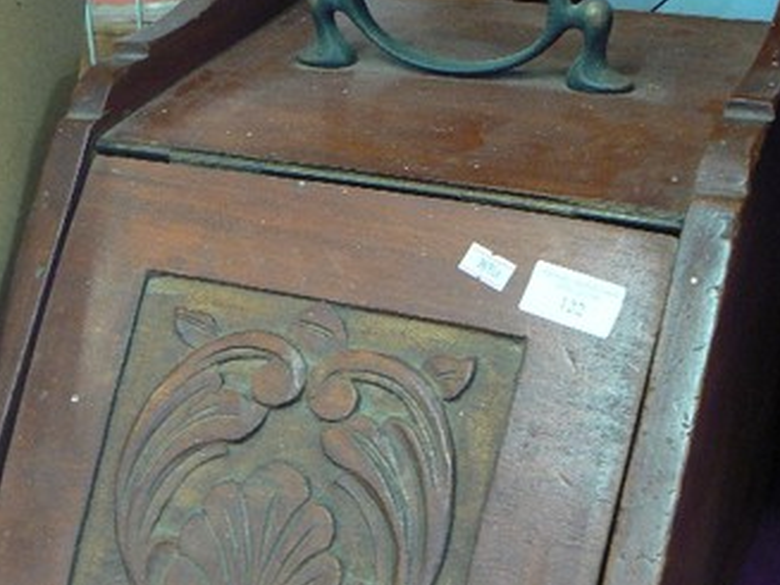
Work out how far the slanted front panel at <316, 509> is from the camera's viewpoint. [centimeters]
Approximately 87.6 centimeters.

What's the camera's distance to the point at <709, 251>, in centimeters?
Approximately 83.6 centimeters.

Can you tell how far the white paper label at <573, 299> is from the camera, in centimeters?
Approximately 85.4 centimeters.

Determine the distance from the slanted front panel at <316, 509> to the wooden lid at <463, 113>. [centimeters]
Approximately 21.7 centimeters.

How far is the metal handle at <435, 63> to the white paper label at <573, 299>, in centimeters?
Approximately 19.6 centimeters.

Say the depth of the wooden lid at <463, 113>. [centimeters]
Approximately 94.5 centimeters.

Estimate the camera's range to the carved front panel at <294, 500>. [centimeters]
Approximately 88.0 centimeters.

